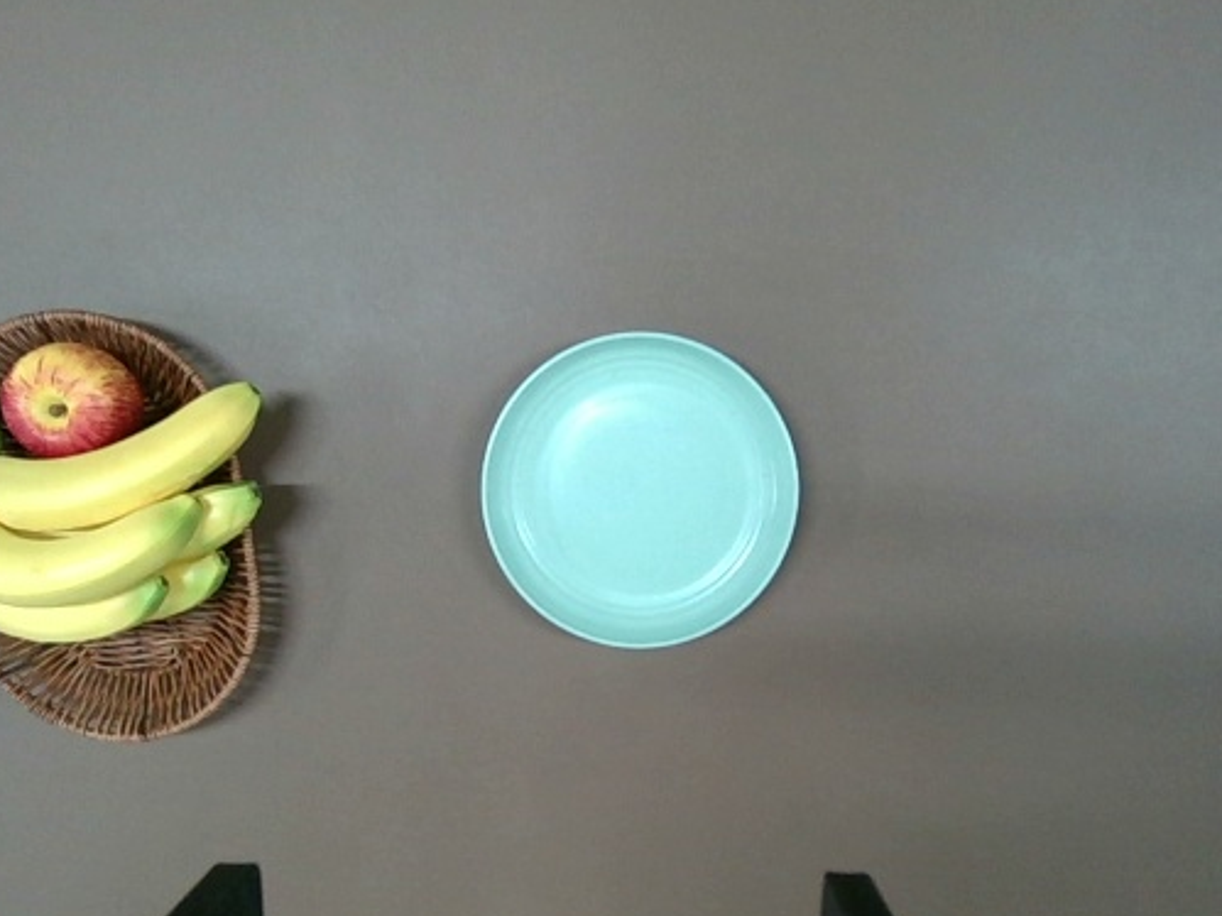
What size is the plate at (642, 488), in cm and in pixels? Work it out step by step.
Real span ≈ 20.1 cm
Edges: (481, 491), (802, 491)
Span in pixels = 802 - 481 = 321 px
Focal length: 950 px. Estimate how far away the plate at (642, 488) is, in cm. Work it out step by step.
Distance from the camera = focal length * real span / span in pixels = 950 * 20.1 / 321 = 59.5 cm
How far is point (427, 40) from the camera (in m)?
0.570
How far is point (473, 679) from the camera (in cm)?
64.6
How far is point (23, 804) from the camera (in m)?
0.679
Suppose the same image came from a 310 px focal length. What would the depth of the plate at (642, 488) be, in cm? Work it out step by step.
Distance from the camera = focal length * real span / span in pixels = 310 * 20.1 / 321 = 19.4 cm
